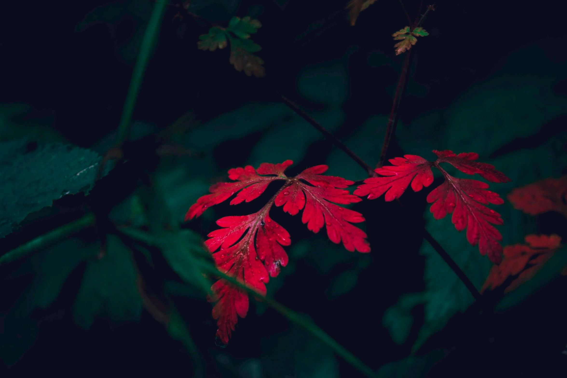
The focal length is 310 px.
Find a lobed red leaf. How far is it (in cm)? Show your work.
Position in the image: (244, 262)
Edges: (219, 337), (265, 207)
Span in the image = √((265 - 219)² + (337 - 207)²) = 138 px
Actual span ≈ 3.8 cm
Distance from the camera = focal length × actual span / span in the image = 310 × 3.8 / 138 = 8.5 cm
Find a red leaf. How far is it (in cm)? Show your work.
Position in the image: (447, 194)
Edges: (376, 169), (502, 220)
Span in the image = √((502 - 376)² + (220 - 169)²) = 136 px
Actual span ≈ 3.9 cm
Distance from the camera = focal length × actual span / span in the image = 310 × 3.9 / 136 = 8.9 cm
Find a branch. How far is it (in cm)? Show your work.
Position in the image: (395, 109)
Edges: (380, 166), (410, 50)
Span in the image = √((410 - 380)² + (166 - 50)²) = 120 px
Actual span ≈ 4.2 cm
Distance from the camera = focal length × actual span / span in the image = 310 × 4.2 / 120 = 10.8 cm
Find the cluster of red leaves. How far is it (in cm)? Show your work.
Position in the image: (265, 234)
Edges: (211, 299), (337, 177)
Span in the image = √((337 - 211)² + (299 - 177)²) = 175 px
Actual span ≈ 5.0 cm
Distance from the camera = focal length × actual span / span in the image = 310 × 5.0 / 175 = 8.9 cm
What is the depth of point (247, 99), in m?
0.148
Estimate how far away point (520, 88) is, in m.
0.133
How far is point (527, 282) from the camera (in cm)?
12.2
